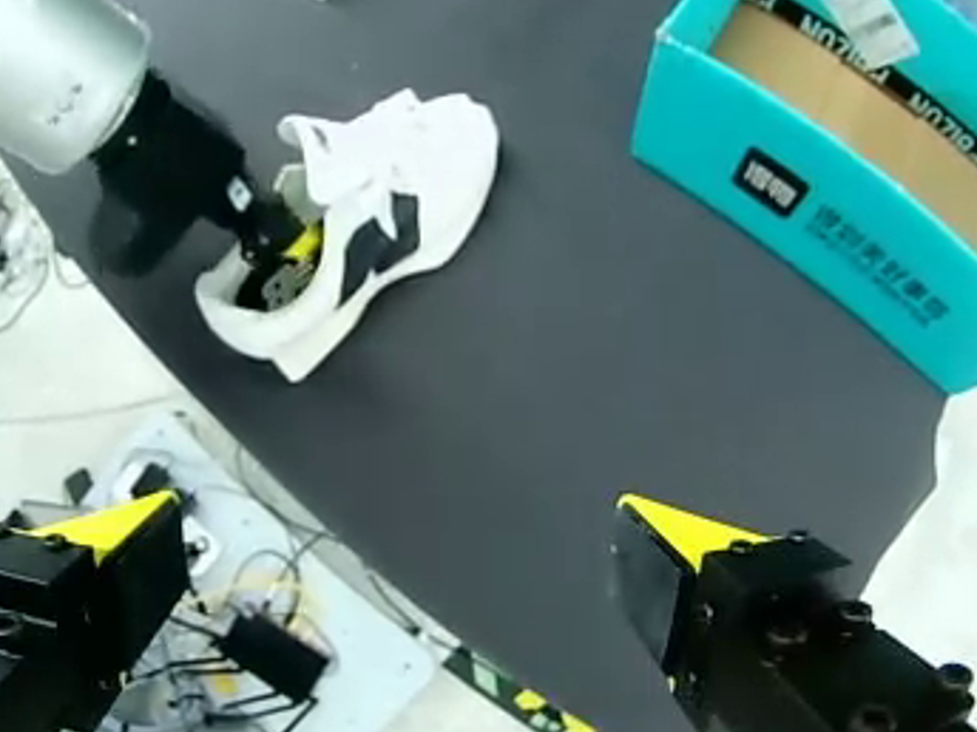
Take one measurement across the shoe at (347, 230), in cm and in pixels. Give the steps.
True size: about 24.1 cm
Endpoints: (278, 363), (417, 100)
Apparent size = sqrt((417 - 278)^2 + (363 - 100)^2) = 297 px
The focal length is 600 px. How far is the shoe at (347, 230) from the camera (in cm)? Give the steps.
Depth = focal length * true size / apparent size = 600 * 24.1 / 297 = 48.7 cm
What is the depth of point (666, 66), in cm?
39.1
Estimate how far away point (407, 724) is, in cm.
99.3
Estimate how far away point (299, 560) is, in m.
1.064
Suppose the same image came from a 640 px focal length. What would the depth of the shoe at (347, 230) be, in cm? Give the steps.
Depth = focal length * true size / apparent size = 640 * 24.1 / 297 = 51.9 cm
